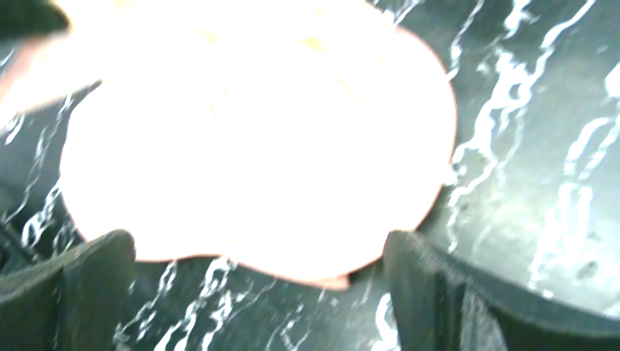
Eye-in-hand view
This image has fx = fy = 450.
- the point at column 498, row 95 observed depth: 286 mm
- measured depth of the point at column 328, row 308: 299 mm
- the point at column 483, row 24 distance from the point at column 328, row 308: 214 mm
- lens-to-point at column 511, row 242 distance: 267 mm
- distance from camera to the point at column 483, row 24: 298 mm
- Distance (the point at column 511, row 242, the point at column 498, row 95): 91 mm
